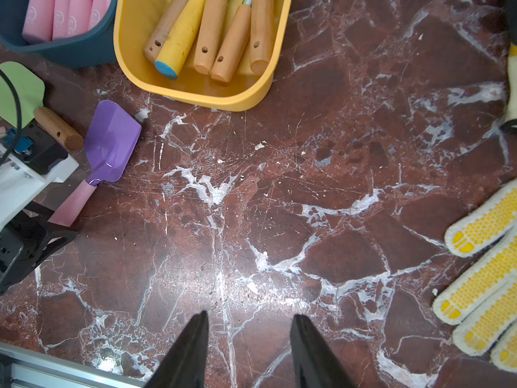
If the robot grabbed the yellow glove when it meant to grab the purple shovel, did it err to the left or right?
Right.
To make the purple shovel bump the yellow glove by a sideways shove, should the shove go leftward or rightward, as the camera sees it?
Rightward.
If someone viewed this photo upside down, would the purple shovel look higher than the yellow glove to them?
No.
